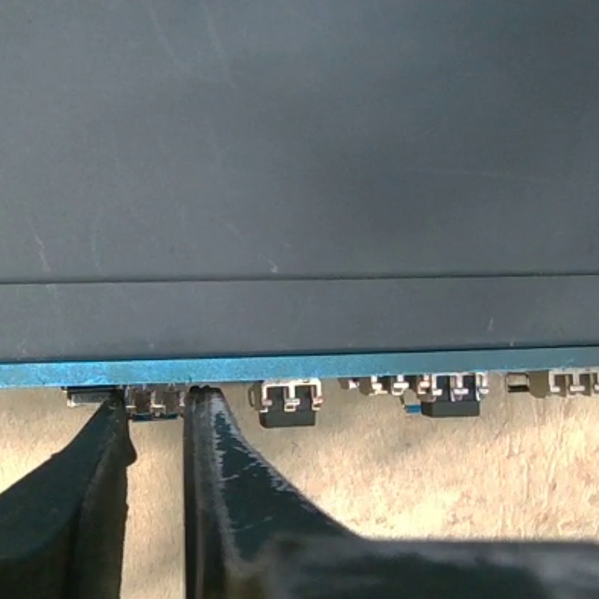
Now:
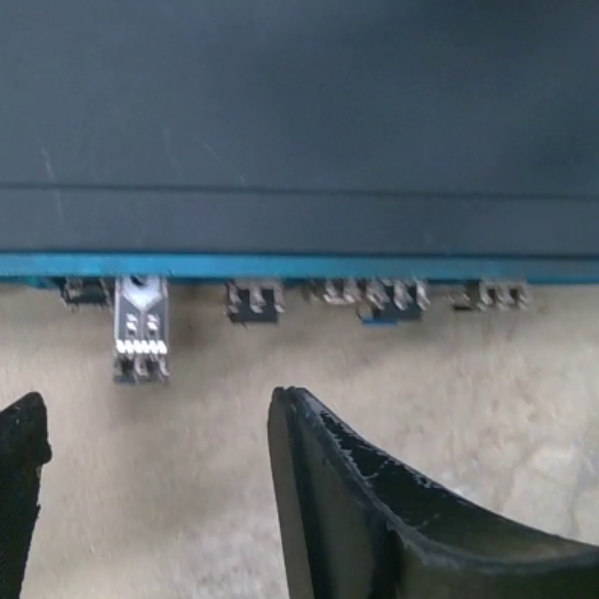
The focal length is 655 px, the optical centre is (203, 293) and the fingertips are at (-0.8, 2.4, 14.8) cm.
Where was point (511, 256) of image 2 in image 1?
[584, 344]
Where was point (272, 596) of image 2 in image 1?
out of view
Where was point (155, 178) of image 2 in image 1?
[170, 267]
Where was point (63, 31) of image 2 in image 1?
[56, 90]
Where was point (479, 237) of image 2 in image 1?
[548, 323]
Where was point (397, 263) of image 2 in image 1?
[454, 357]
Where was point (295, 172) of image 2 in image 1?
[335, 254]
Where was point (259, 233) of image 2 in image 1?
[293, 329]
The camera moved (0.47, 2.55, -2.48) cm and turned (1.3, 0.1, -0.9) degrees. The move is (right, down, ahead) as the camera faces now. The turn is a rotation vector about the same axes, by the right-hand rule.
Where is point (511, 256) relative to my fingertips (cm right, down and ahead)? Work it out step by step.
Same point in image 1: (584, 344)
Lens distortion: small
With the camera's turn undone = (584, 344) rotated by (-1.3, -0.1, 0.9) degrees = (582, 365)
Parallax in y = 365 - 256 = 109 px
Pixels from centre = 365 - 293 = 72 px
Depth = (focal length × move down - pixels from centre × move ahead) / parallax = (655 × 2.55 - 72 × (-2.48)) / 109 = (1670.25 - (-178.56)) / 109 = 1848.81 / 109 = 17.0 cm
Right of the camera = (x - centre x) × depth / focal length = (511 - 203) × 17.0 / 655 = 8.0 cm
Down from the camera = (y - centre y) × depth / focal length = (256 - 293) × 17.0 / 655 = -1.0 cm
From the fingertips = (right, down, depth) - fingertips = (8.0, -1.0, 17.0) - (-0.8, 2.4, 14.8) = (8.8, -3.4, 2.2) cm
Between the fingers? no
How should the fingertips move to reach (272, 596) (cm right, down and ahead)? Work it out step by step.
Same point in image 1: out of view, so can't triangulate
Estimated depth ≈ 19.5 cm
Right of the camera = (x - centre x) × depth / focal length = (272 - 203) × 19.5 / 655 = 2.1 cm
Down from the camera = (y - centre y) × depth / focal length = (596 - 293) × 19.5 / 655 = 9.0 cm
From the fingertips = (right, down, depth) - fingertips = (2.1, 9.0, 19.5) - (-0.8, 2.4, 14.8) = (2.9, 6.6, 4.7) cm
Between the fingers? no
